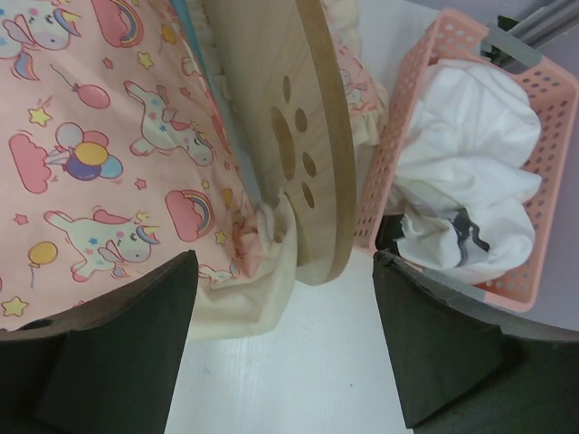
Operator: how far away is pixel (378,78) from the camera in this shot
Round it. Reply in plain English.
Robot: Roughly 46 centimeters from the viewpoint.
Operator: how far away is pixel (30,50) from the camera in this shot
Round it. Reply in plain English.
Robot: Roughly 19 centimeters from the viewpoint.
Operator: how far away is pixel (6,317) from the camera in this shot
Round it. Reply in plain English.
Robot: Roughly 18 centimeters from the viewpoint.
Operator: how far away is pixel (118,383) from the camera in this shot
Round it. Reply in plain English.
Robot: Roughly 8 centimeters from the viewpoint.
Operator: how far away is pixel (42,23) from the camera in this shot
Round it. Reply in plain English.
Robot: Roughly 19 centimeters from the viewpoint.
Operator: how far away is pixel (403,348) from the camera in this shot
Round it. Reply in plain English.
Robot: Roughly 11 centimeters from the viewpoint.
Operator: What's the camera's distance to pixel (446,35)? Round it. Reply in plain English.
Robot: It's roughly 41 centimeters from the lens.
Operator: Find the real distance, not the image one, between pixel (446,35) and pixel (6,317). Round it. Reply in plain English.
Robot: Approximately 48 centimeters.
